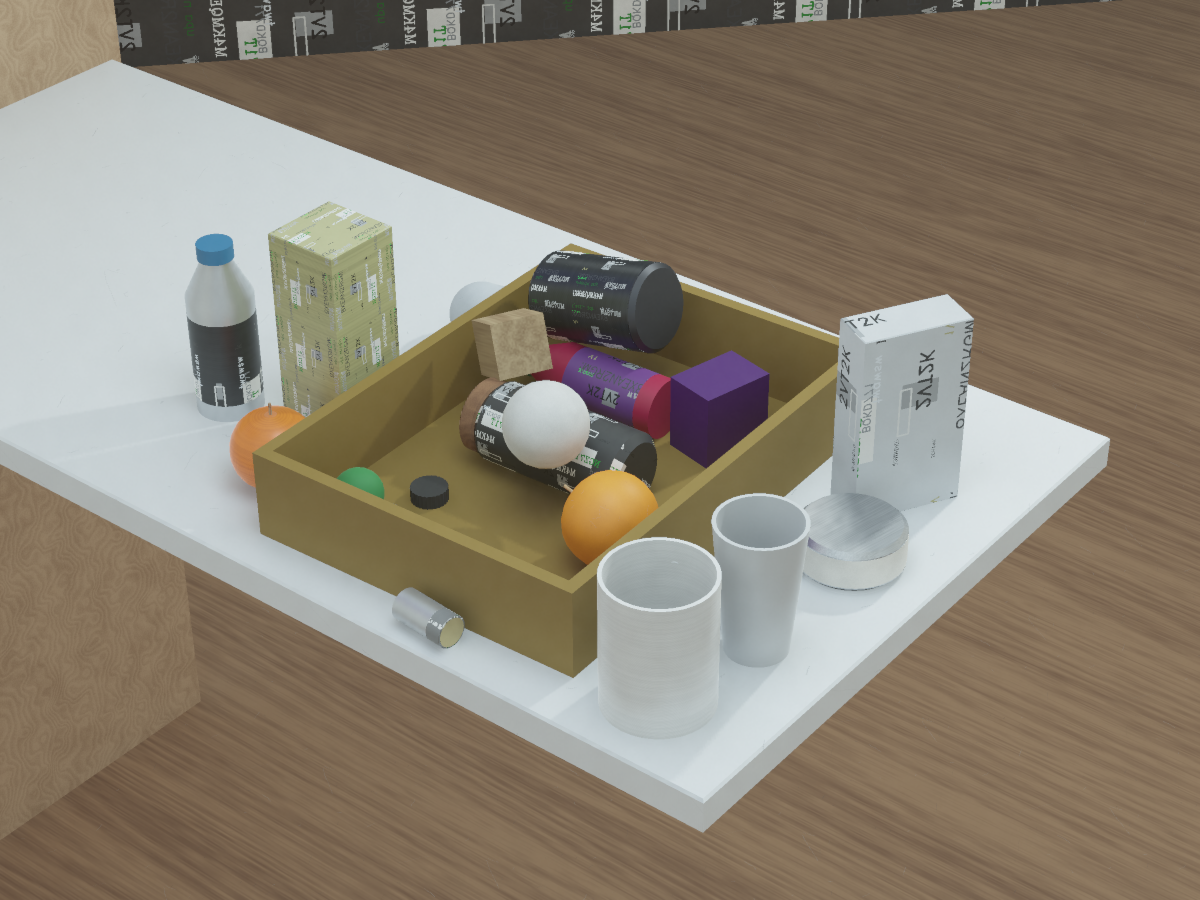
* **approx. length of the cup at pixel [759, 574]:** 0.12 meters
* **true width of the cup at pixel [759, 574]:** 0.05 meters
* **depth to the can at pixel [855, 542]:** 1.80 meters
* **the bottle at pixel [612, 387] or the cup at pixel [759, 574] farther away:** The bottle
